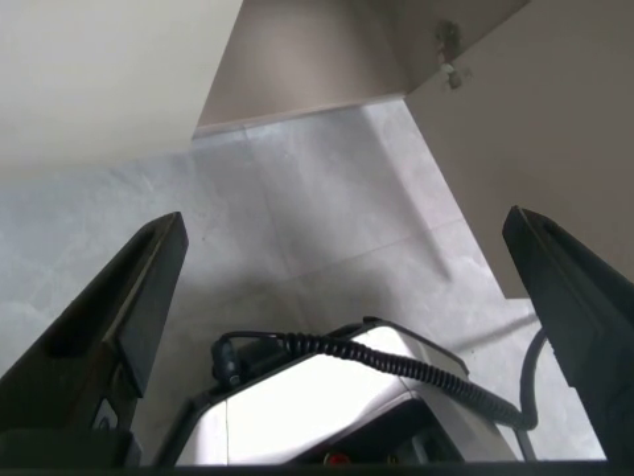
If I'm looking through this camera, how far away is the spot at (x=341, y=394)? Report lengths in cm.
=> Its depth is about 46.5 cm.
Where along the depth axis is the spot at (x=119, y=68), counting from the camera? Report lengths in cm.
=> 33.7 cm from the camera.
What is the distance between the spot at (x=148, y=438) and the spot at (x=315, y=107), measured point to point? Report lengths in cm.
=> They're about 52.2 cm apart.
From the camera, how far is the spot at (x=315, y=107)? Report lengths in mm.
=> The depth is 624 mm.
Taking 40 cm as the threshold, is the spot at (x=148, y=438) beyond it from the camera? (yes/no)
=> Yes.
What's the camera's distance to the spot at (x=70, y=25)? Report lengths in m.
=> It's 0.277 m away.
